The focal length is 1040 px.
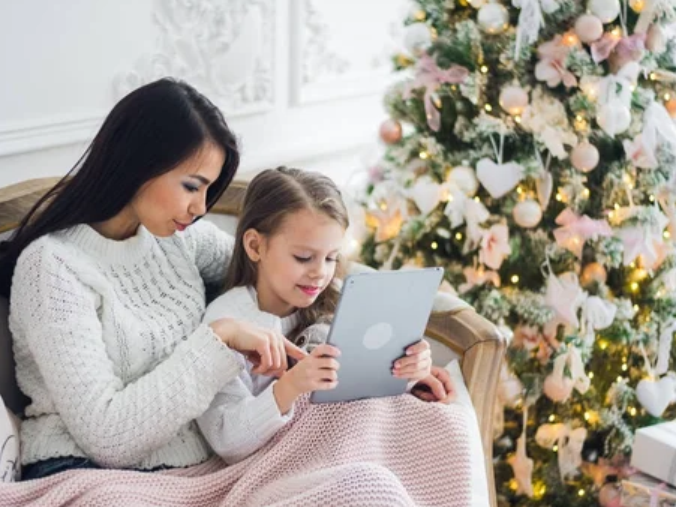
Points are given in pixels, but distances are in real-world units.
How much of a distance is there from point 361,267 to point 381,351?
0.47m

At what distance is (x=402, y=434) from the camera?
1791 millimetres

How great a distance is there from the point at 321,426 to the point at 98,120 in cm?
100

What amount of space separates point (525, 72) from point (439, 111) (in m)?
0.22

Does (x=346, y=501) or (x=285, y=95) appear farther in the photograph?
(x=285, y=95)

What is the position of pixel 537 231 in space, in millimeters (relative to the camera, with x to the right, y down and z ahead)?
(474, -52, 2480)

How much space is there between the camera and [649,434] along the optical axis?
7.70 ft

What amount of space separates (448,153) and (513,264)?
313mm

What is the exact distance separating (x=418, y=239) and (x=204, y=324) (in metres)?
0.92

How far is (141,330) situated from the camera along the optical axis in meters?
1.79

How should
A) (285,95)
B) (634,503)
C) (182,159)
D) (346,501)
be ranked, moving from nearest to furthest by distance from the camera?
(346,501), (182,159), (634,503), (285,95)

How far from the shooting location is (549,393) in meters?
2.45

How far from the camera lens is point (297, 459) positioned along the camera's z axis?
1.72 metres

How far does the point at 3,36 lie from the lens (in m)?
2.09

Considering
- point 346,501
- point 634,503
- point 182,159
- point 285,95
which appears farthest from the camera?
point 285,95

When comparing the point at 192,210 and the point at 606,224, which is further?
the point at 606,224

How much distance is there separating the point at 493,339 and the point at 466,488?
379 millimetres

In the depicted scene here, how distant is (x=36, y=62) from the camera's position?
7.17 ft

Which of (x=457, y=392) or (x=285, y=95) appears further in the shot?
(x=285, y=95)

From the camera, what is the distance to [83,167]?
180 cm

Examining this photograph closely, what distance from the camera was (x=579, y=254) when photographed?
245 centimetres

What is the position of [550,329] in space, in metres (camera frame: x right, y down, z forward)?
(0.50, 0.18, 2.47)

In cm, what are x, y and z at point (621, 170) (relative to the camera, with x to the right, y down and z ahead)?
(66, -20, 245)
